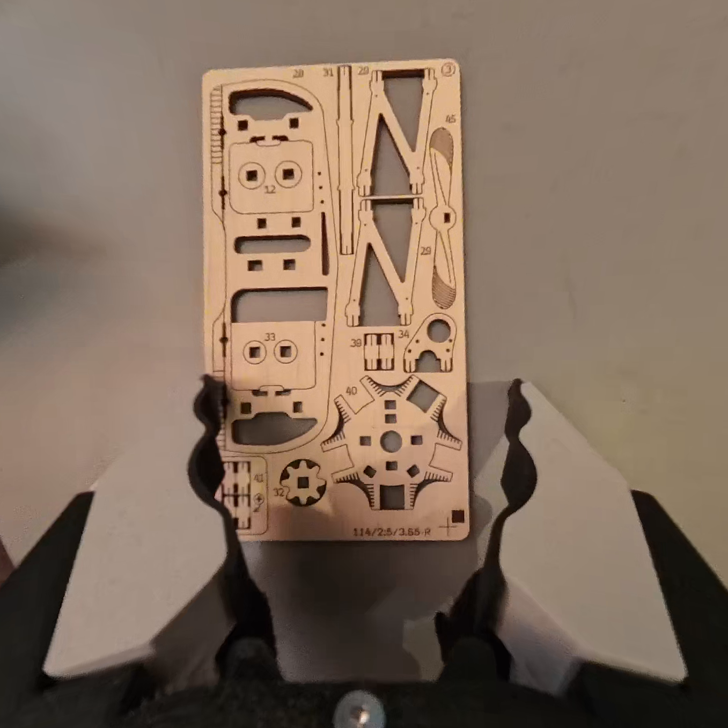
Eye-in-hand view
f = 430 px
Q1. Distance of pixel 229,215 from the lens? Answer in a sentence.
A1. Seen from the camera, pixel 229,215 lies at a depth of 0.164 metres.

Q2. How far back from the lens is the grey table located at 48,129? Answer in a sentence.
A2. Along the camera's viewing axis, the grey table located at 48,129 is 0.173 metres out.

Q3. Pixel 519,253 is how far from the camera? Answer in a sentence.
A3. The distance from the camera to pixel 519,253 is 0.158 metres.

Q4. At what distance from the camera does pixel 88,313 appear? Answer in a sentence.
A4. Pixel 88,313 sits 0.161 metres from the camera.

